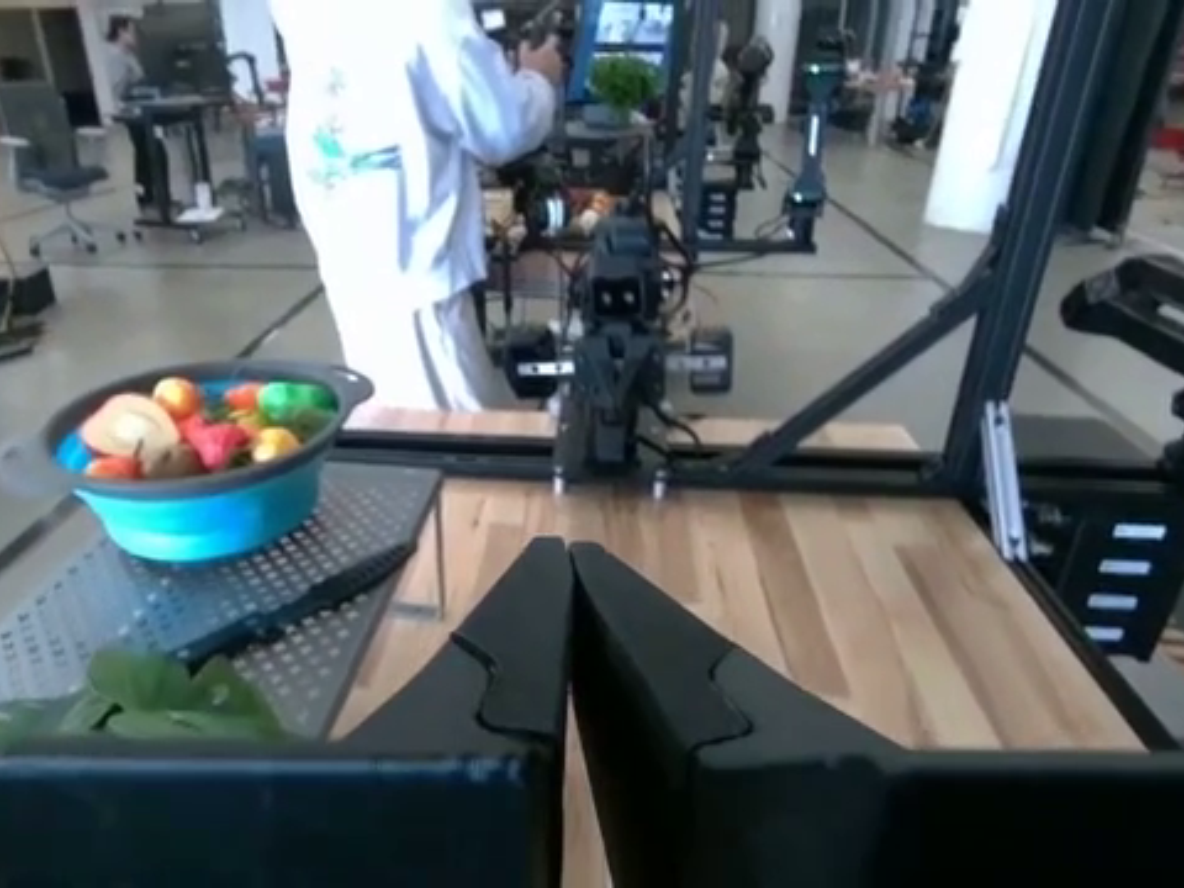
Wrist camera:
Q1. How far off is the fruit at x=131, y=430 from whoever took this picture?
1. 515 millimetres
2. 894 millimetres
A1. 1

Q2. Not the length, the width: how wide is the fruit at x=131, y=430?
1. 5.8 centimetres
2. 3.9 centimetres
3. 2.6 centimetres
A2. 1

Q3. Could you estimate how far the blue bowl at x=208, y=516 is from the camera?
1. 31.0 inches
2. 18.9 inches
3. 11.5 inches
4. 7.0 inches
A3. 2

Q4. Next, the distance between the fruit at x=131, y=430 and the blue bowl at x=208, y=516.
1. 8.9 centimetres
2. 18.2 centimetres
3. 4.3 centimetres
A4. 1

